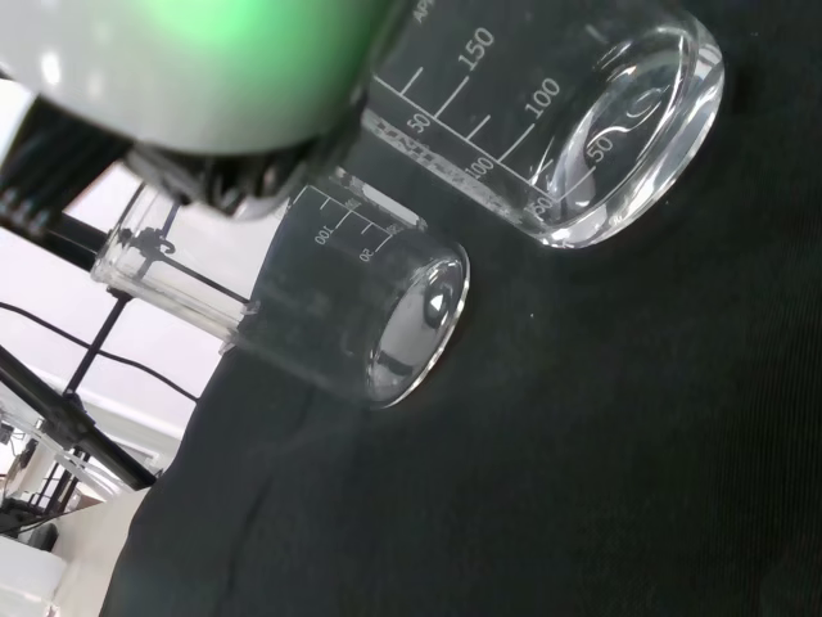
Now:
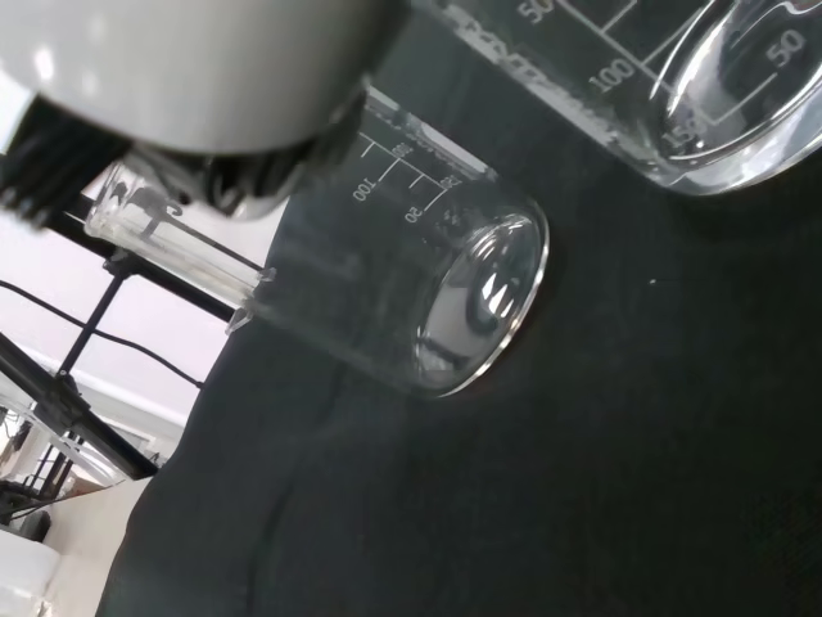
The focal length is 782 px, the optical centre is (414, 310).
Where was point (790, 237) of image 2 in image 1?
[615, 285]
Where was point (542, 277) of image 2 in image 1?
[462, 308]
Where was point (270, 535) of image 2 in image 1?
[249, 530]
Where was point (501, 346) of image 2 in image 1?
[429, 366]
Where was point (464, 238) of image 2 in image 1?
[406, 277]
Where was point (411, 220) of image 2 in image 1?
[365, 259]
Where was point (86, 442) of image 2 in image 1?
[92, 458]
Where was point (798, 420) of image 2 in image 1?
[601, 420]
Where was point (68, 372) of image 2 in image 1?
[74, 390]
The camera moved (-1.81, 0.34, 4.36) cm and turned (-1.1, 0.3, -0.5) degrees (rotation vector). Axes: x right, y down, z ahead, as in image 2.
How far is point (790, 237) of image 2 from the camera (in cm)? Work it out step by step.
Match in image 1: (615, 285)
Lens distortion: small
With the camera's turn undone = (615, 285) rotated by (1.1, -0.3, 0.5) degrees = (611, 272)
Disparity in x = 611 - 790 = -179 px
Pixels from centre = 611 - 414 = 197 px
Depth = (focal length * move right - pixels from centre * move ahead) / disparity = (782 * (-1.81) - 197 * 4.36) / (-179) = (-1415.42 - 858.92) / (-179) = -2274.34 / (-179) = 12.7 cm
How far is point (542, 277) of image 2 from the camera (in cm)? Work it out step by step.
Match in image 1: (462, 308)
Lens distortion: small
With the camera's turn undone = (462, 308) rotated by (1.1, -0.3, 0.5) degrees = (458, 293)
Disparity in x = 458 - 542 = -84 px
Pixels from centre = 458 - 414 = 44 px
Depth = (focal length * move right - pixels from centre * move ahead) / disparity = (782 * (-1.81) - 44 * 4.36) / (-84) = (-1415.42 - 191.84) / (-84) = -1607.26 / (-84) = 19.1 cm
